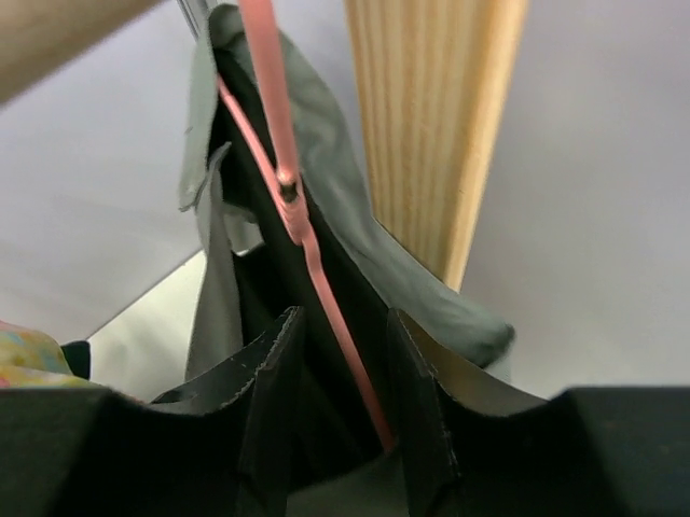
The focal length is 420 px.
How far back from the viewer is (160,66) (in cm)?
45.6

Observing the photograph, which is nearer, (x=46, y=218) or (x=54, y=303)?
(x=46, y=218)

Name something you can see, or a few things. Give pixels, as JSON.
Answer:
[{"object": "skirt", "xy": [350, 232]}]

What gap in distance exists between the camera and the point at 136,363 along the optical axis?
615mm

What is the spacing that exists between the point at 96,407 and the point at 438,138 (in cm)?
11.7

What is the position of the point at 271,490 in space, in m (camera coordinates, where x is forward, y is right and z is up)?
(0.091, -0.017, -0.049)

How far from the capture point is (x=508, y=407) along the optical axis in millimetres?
66

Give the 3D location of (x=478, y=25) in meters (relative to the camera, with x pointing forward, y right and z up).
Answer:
(0.091, 0.028, 0.052)

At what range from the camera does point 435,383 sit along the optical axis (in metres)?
0.082

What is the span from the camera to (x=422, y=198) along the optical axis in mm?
163

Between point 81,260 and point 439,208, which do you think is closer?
point 439,208

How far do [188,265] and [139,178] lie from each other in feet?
0.625

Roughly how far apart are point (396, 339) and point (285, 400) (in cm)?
3.7

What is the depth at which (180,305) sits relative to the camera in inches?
25.69

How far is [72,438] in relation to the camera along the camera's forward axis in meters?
0.032

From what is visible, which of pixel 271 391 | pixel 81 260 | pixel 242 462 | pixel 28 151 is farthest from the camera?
pixel 81 260

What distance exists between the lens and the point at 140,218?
57.0 cm
